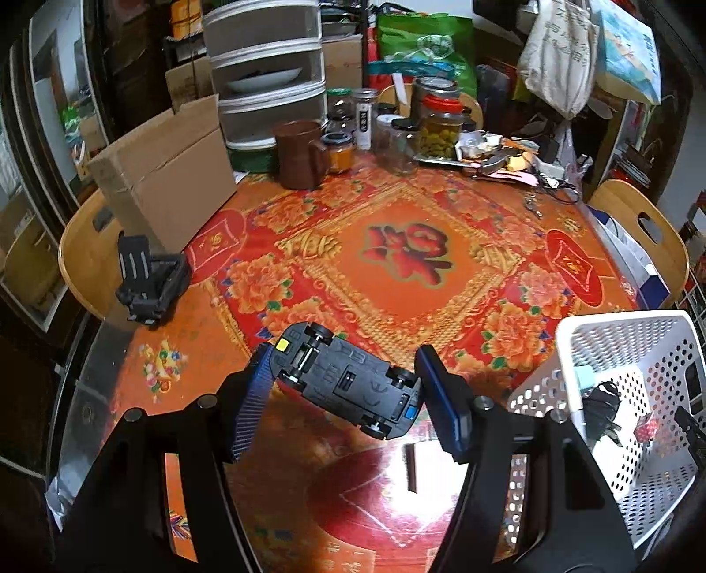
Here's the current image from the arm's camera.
<question>how far the spot at pixel (231, 262) from the spot at pixel (441, 265)
(in inches) Roughly is fine. Just the number.</question>
<answer>12</answer>
<question>how far away is the spot at pixel (390, 321) from the camera in this shot
(in inches) Roughly is fine. Just the number.</question>
<answer>12</answer>
<question>depth of the spot at pixel (231, 262)
(in inches) Roughly is fine. Just the number.</question>
<answer>15</answer>
